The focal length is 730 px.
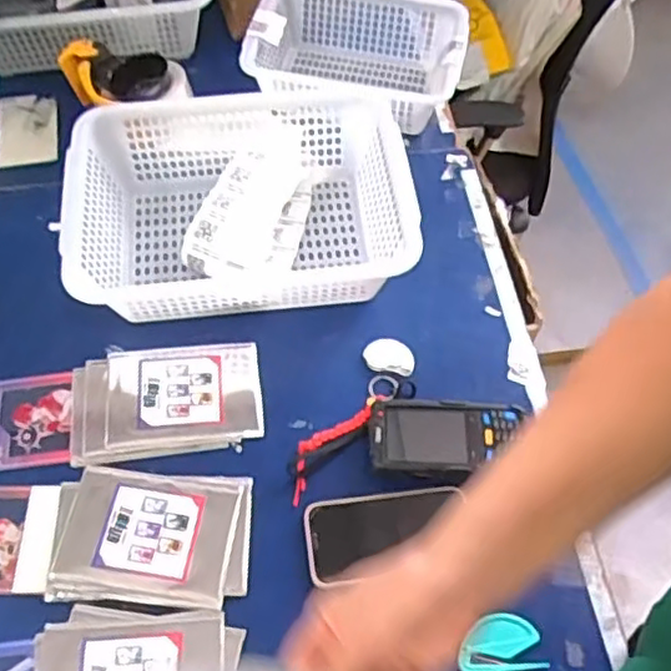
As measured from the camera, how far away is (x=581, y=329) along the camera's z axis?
185.7cm

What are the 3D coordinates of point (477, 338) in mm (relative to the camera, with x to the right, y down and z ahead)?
(154, 4, 796)

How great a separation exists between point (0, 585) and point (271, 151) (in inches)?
21.37

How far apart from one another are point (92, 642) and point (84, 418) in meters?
0.22

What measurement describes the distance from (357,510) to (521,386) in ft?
0.75

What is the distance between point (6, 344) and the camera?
78.3 cm

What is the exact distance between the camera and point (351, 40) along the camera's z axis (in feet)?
3.43

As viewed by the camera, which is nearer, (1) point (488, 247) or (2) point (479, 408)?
(2) point (479, 408)

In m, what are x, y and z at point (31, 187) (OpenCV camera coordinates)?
(-0.374, -0.182, 0.893)

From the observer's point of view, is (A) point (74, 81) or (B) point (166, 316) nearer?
(B) point (166, 316)

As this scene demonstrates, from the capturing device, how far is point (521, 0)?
1.34m

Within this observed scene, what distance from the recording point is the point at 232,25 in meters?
1.06

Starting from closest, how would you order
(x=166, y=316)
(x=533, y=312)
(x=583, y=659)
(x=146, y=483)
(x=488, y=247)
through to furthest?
(x=583, y=659), (x=146, y=483), (x=166, y=316), (x=488, y=247), (x=533, y=312)

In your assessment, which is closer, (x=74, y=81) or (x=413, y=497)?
(x=413, y=497)

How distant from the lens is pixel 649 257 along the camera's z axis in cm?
198.1

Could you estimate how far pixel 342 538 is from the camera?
2.118ft

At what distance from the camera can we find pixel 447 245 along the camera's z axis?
34.19 inches

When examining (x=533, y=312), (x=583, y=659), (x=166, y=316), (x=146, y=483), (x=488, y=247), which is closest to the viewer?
(x=583, y=659)

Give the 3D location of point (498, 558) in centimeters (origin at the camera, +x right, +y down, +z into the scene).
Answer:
(8.9, 12.2, 39.7)

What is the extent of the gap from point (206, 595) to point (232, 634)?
0.132 feet

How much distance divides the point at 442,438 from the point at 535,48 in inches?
35.33

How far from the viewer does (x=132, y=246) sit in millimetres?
845

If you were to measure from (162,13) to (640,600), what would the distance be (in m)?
1.30
